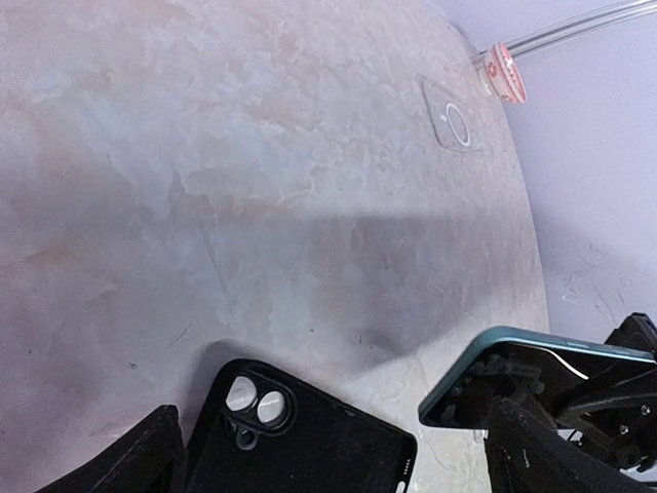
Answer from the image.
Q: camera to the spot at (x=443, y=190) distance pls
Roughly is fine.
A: 32 cm
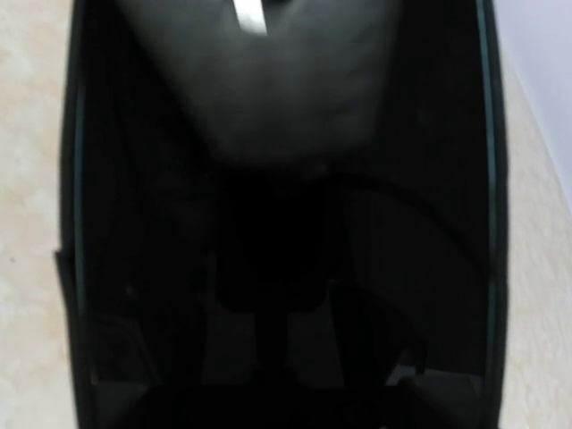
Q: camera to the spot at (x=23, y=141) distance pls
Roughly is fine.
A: 19 cm
